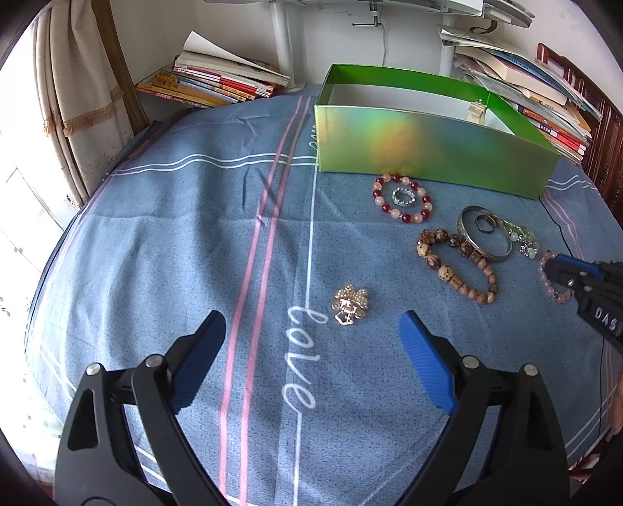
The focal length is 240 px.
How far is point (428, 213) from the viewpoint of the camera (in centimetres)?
18.6

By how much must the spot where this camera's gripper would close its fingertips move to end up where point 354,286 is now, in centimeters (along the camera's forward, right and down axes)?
(2.7, 2.9, -0.8)

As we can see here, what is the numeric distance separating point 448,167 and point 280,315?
0.202m

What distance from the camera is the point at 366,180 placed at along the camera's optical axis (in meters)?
0.222

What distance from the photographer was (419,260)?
16.4cm

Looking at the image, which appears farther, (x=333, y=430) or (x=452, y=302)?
(x=452, y=302)

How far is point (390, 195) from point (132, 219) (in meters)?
0.285

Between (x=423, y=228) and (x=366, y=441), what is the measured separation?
0.161 metres

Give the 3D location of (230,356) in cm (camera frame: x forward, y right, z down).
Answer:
(13.3, -5.0, 6.9)

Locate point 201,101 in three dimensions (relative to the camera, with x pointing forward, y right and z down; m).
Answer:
(0.378, -0.219, -0.292)

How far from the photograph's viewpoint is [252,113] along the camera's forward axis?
1.129 ft

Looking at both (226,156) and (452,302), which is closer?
(452,302)

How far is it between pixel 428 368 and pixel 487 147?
205 millimetres

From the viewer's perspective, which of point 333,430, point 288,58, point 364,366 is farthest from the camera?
point 288,58

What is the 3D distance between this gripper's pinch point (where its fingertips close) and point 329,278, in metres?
0.037

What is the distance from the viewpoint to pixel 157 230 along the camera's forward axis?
20.8 centimetres

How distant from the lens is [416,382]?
0.115 metres

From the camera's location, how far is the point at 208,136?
0.314 m

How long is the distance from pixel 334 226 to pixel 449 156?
13.1cm

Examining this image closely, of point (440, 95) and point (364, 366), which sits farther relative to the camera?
point (440, 95)

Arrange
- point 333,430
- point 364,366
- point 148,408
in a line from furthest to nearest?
point 364,366 > point 333,430 > point 148,408

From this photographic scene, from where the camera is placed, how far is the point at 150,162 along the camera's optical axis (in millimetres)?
304

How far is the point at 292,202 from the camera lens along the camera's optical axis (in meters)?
0.211

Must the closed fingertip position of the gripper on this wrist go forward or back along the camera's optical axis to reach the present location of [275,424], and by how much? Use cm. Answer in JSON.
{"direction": "back", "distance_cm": 2.4}

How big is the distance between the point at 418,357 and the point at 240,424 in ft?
0.343

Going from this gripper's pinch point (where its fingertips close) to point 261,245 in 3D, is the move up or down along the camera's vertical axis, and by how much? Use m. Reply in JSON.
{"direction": "up", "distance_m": 0.036}

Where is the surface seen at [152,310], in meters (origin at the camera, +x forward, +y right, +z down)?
(0.154, -0.126, 0.051)
